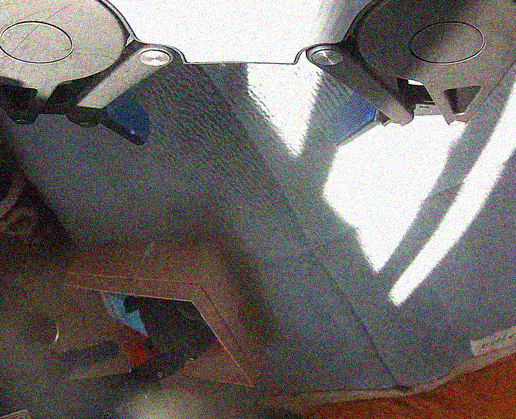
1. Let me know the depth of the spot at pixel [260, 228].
The depth is 24.4 cm.
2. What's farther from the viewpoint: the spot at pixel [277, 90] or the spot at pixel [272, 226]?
It would be the spot at pixel [272, 226].
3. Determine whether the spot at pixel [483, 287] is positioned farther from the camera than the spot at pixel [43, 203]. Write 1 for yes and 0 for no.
0
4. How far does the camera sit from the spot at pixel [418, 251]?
That's 22.1 cm.
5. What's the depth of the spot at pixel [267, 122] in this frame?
I'd estimate 19.0 cm.
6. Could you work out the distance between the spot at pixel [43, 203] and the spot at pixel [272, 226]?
approx 30.1 cm
